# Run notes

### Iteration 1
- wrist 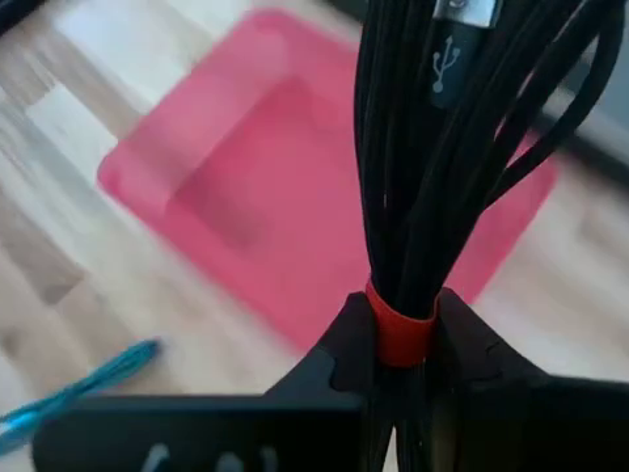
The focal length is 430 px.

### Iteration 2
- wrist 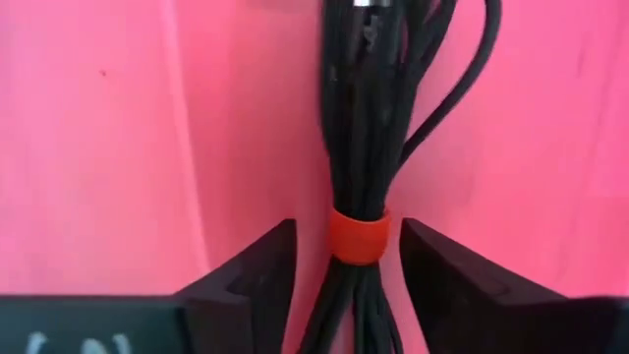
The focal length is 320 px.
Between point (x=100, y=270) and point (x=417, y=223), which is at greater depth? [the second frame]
point (x=100, y=270)
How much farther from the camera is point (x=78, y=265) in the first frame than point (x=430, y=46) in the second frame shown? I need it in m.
0.266 m
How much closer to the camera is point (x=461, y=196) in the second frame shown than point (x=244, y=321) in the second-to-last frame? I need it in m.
0.201 m
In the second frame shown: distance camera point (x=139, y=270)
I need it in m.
roughly 0.123 m
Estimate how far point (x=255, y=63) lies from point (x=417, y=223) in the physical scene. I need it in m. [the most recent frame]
roughly 0.077 m
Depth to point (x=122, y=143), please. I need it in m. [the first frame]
roughly 0.408 m
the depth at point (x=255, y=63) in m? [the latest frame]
roughly 0.111 m
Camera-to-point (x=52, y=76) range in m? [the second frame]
roughly 0.108 m
